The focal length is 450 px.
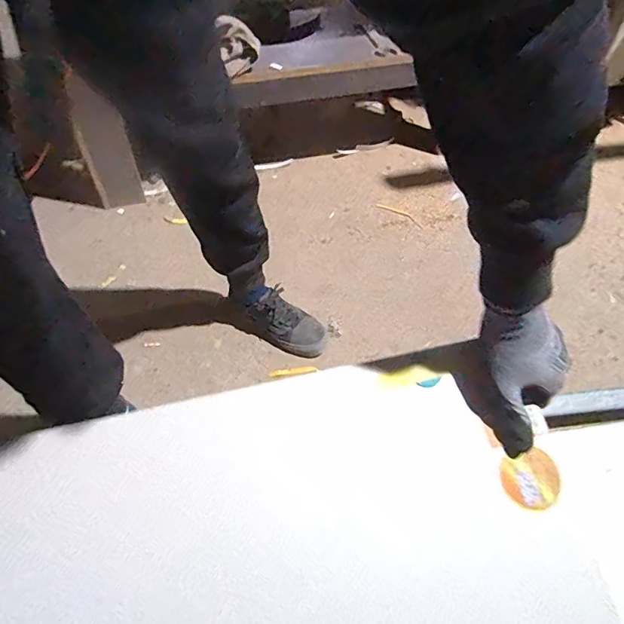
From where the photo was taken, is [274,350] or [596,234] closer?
[274,350]

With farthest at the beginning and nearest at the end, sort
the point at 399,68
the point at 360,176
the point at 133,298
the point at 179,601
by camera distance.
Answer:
the point at 360,176 > the point at 399,68 > the point at 133,298 > the point at 179,601

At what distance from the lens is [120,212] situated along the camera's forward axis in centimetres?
127.9

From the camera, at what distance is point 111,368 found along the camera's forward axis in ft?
2.18

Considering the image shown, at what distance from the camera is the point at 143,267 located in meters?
1.18

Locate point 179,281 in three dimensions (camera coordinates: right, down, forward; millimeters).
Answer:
(-342, -79, 1157)

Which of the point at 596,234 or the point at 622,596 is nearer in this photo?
the point at 622,596

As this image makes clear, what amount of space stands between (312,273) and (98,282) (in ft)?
1.78

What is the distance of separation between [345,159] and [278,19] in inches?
20.03

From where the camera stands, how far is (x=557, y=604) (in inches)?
24.39

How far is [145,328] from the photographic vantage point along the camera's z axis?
104.5 cm

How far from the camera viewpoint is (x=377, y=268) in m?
1.21

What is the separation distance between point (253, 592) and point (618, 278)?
118.0 centimetres

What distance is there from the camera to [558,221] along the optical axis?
33.5 centimetres

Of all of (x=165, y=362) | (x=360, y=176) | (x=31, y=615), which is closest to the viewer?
(x=31, y=615)

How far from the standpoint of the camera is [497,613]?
616mm

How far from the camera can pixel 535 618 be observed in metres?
0.61

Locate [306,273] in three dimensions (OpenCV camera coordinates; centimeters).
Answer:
(-1.5, -10.0, 117.7)

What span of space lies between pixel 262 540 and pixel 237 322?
0.51m

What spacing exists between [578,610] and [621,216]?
3.806 ft

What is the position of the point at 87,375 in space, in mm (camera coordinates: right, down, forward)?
(-306, 87, 612)

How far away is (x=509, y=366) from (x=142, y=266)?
1015mm

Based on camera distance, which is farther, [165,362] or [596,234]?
[596,234]
